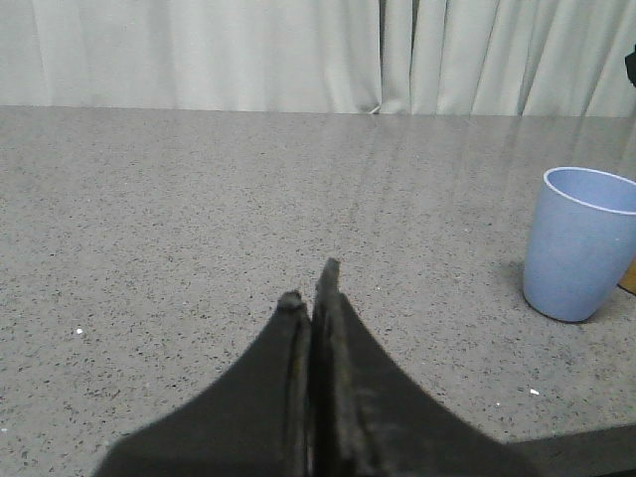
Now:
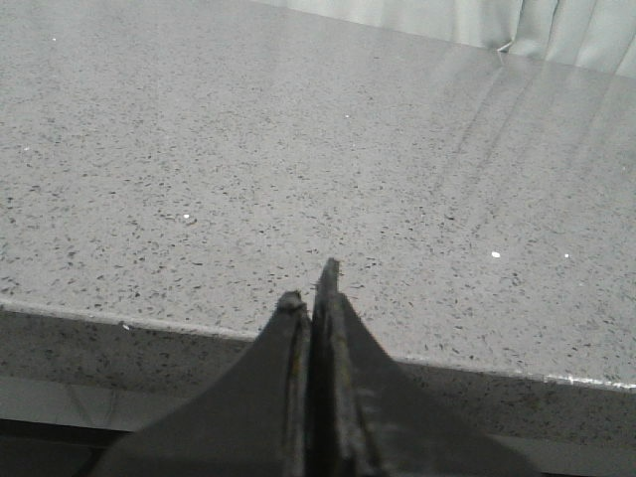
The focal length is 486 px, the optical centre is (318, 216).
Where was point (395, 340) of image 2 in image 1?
hidden
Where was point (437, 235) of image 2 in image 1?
hidden
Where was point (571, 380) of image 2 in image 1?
hidden
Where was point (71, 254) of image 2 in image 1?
[25, 453]
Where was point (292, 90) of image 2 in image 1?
[190, 216]
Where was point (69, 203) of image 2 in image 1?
[13, 402]
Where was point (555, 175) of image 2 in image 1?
[411, 252]
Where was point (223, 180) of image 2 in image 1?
[138, 339]
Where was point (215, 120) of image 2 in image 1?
[124, 272]
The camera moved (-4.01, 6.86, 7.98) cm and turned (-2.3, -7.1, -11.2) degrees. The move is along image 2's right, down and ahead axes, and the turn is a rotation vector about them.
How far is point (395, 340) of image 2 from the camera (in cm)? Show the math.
Same point in image 1: hidden, so can't triangulate
Depth by eye ≈ 19.2 cm
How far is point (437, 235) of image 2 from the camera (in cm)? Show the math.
Same point in image 1: hidden, so can't triangulate
Depth by eye ≈ 26.5 cm
